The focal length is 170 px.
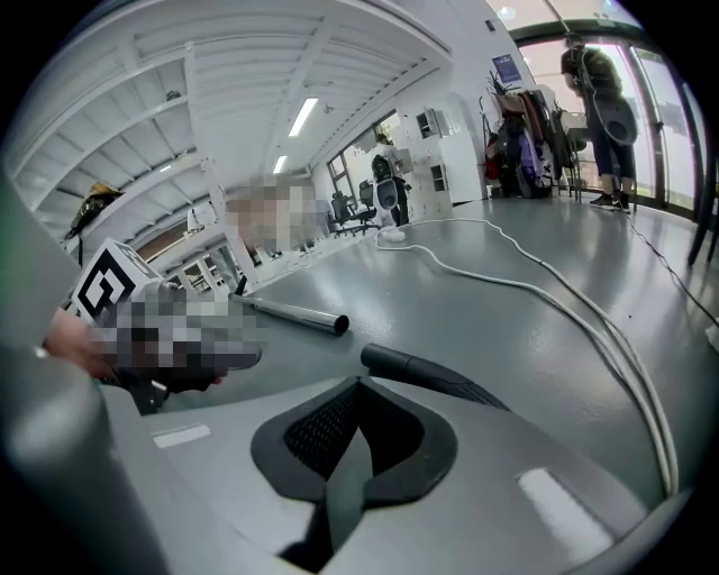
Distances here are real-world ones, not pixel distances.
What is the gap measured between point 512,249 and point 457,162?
2.612m

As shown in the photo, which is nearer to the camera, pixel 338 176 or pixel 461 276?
pixel 461 276

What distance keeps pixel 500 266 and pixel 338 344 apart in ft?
1.267

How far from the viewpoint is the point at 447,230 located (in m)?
0.720

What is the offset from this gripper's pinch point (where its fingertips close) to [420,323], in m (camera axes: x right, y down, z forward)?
(0.103, 0.002, 0.150)

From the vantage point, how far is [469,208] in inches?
52.48

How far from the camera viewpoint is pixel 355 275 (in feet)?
1.719

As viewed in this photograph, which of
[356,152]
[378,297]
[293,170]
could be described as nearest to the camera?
[378,297]

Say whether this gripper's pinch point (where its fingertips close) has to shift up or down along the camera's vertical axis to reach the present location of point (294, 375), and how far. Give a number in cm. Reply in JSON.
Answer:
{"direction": "down", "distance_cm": 8.0}

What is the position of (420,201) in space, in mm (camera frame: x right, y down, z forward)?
(1148, -1663, 2898)

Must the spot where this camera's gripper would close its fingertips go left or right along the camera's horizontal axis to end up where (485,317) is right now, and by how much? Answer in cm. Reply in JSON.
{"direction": "right", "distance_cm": 19.6}

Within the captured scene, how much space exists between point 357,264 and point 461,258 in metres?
0.348

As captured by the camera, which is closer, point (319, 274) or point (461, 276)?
point (461, 276)

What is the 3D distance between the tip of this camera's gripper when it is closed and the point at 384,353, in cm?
9.0

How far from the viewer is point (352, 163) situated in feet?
14.833

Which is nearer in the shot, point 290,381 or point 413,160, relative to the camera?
point 290,381

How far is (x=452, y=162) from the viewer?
2.036 metres

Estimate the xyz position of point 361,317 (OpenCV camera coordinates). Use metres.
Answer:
(0.002, 0.054, 0.322)

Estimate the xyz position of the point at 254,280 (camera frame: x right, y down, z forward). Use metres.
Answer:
(-0.538, -0.047, 0.782)

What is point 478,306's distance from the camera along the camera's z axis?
0.805ft

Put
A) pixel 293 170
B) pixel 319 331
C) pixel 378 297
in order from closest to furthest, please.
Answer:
pixel 319 331 < pixel 378 297 < pixel 293 170

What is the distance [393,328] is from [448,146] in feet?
10.017

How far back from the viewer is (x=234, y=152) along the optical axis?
2.692 m

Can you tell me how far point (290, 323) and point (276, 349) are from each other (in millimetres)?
83

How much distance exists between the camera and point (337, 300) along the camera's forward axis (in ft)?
1.358

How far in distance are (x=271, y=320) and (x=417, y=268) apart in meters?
0.417

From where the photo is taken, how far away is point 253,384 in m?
0.236
